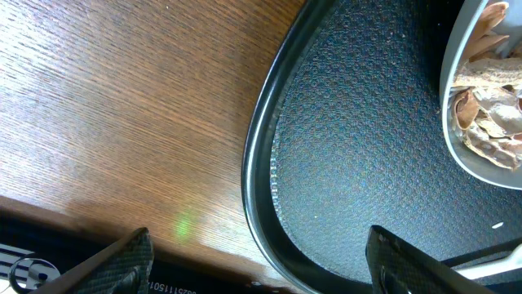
how far ahead of the gripper tips is the bowl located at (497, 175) along its axis
Use inches. Digits only.
2.3
Which side of the fingers is the bowl on, and how far over? Use inches.
5.4 right
